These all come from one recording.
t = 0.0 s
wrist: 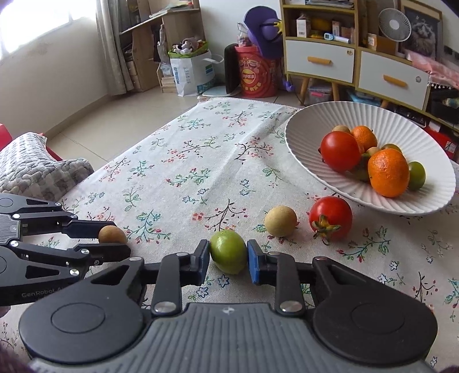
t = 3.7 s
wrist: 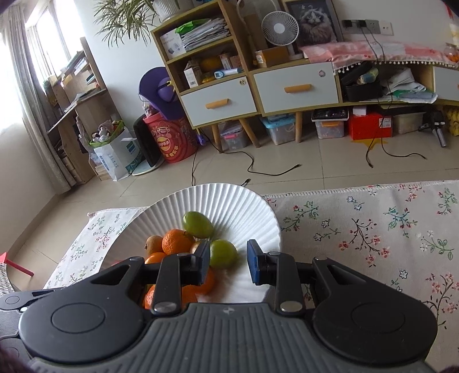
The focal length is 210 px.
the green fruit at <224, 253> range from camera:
18.0cm
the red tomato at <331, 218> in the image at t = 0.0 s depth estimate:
14.5cm
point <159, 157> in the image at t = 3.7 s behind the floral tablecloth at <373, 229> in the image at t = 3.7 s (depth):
121.6cm
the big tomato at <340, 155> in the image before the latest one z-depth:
17.0cm
